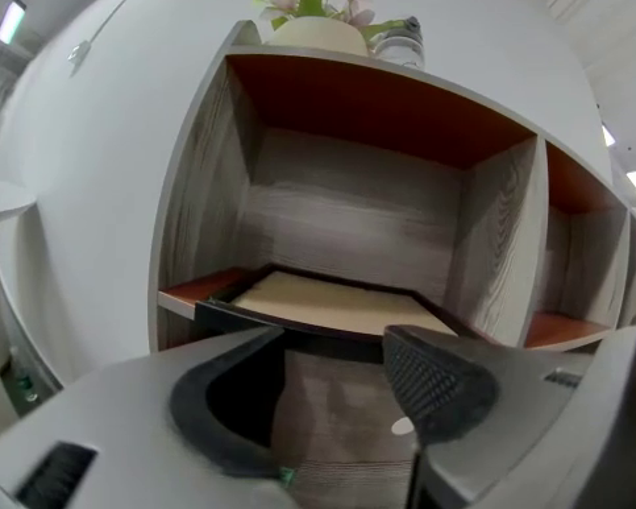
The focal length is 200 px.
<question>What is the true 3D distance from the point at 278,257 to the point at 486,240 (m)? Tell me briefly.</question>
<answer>It comes to 0.247 meters.</answer>
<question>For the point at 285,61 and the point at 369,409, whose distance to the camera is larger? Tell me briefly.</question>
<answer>Probably the point at 369,409.</answer>
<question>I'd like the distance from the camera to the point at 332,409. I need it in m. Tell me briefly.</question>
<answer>Looks like 0.260 meters.</answer>
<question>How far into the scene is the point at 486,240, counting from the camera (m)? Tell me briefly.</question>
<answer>It's roughly 0.185 meters from the lens.</answer>
